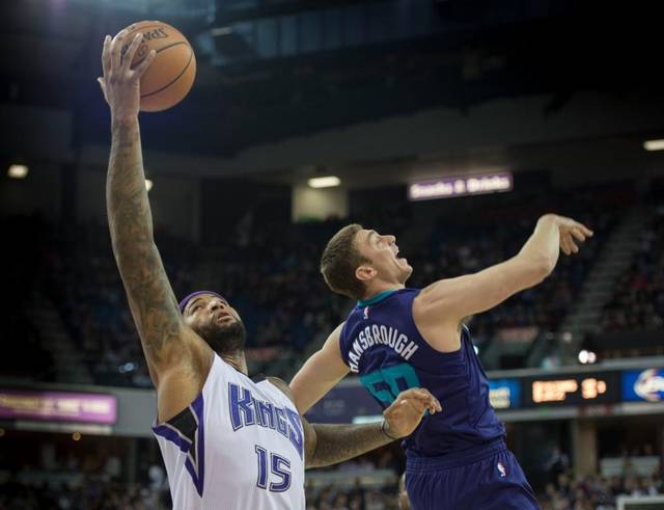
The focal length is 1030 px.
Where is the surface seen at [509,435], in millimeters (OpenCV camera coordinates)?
(4507, 4573, 26125)

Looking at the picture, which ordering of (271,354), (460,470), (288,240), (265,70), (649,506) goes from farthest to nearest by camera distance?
(288,240)
(265,70)
(271,354)
(649,506)
(460,470)

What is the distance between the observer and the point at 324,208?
33906mm

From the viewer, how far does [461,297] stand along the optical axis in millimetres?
4227

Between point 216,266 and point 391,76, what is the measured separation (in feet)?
26.0

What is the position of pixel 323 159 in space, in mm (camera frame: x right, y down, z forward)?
(-271, -2934, 31703)

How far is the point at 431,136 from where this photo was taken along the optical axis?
30.6 meters

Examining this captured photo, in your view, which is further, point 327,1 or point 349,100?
point 349,100

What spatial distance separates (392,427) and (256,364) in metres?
18.7

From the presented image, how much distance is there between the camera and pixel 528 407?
72.1 ft

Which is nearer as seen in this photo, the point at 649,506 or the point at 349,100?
the point at 649,506

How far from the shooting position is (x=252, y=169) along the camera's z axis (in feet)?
107

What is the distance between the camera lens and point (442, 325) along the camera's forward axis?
4.36 m

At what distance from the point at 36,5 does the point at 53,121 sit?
361cm

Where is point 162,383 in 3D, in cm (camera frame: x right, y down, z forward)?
(-62, 47, 377)

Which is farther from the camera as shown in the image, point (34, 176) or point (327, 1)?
point (34, 176)

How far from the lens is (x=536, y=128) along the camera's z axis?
29.6 meters

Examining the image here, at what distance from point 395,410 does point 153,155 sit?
28.4m

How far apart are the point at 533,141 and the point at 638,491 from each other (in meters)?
12.9

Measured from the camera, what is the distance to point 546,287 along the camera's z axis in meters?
26.2

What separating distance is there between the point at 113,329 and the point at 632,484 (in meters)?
14.1

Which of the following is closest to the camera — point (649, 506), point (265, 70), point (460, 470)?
point (460, 470)

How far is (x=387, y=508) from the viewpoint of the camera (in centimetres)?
2044
